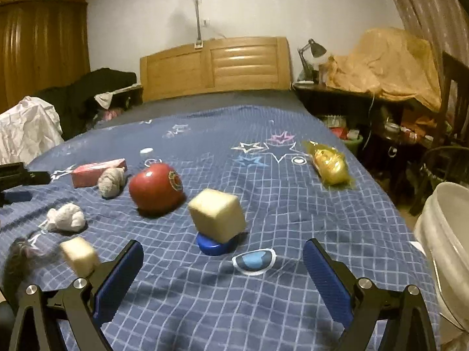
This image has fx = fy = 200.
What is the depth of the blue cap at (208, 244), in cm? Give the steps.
Real size ≈ 3.4 cm
Endpoints: (196, 242), (229, 248)
Size in the image = √((229 − 196)² + (248 − 242)²) = 34 px
Depth = focal length × real size / size in the image = 200 × 3.4 / 34 = 20.0 cm
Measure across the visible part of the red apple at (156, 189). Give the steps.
Real size ≈ 7.7 cm
Endpoints: (134, 203), (180, 176)
Size in the image = √((180 − 134)² + (203 − 176)²) = 53 px
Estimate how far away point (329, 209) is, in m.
0.227
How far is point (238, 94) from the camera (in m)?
1.478
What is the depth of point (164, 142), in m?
0.594
